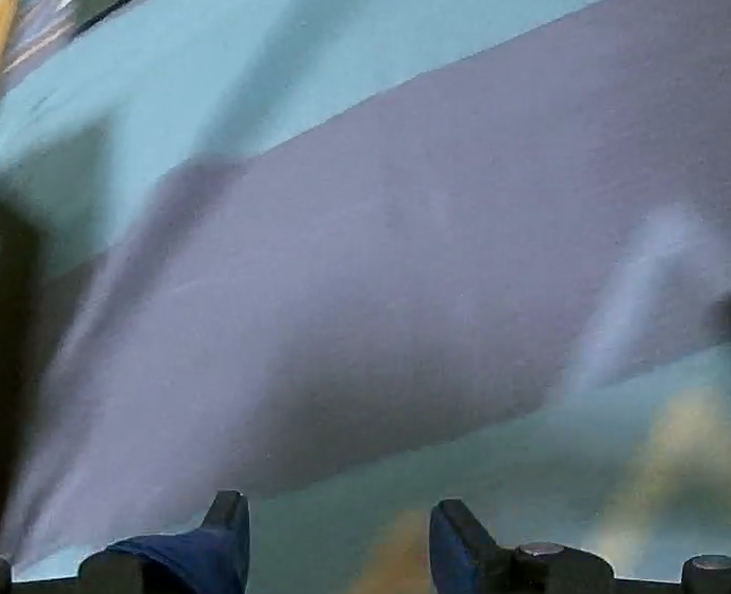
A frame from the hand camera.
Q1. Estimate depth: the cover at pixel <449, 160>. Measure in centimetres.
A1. About 29.6 centimeters.

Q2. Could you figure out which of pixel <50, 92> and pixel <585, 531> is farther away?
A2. Pixel <50, 92>.

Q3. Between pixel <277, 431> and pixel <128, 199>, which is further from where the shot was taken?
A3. Pixel <128, 199>.

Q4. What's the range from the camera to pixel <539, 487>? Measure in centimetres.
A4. About 21.2 centimeters.

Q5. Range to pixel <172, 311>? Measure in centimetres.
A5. About 32.1 centimeters.

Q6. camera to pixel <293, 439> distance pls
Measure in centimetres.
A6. About 26.0 centimeters.

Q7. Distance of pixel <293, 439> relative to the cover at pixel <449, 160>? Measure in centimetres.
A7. About 12.0 centimeters.

